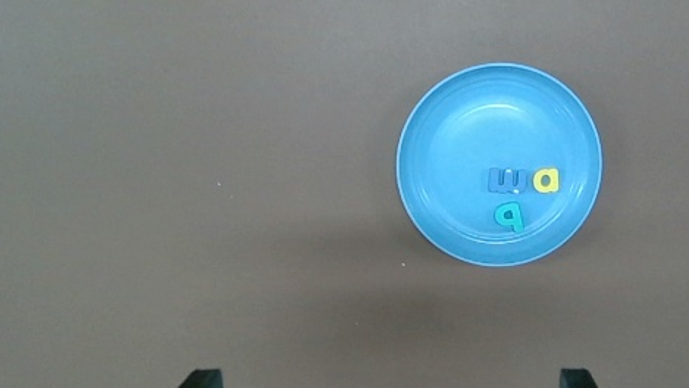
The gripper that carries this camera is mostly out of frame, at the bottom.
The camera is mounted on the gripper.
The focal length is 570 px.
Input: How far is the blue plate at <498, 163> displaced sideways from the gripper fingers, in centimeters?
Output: right by 8 centimeters
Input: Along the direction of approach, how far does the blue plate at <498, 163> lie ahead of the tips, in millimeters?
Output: around 408 millimeters
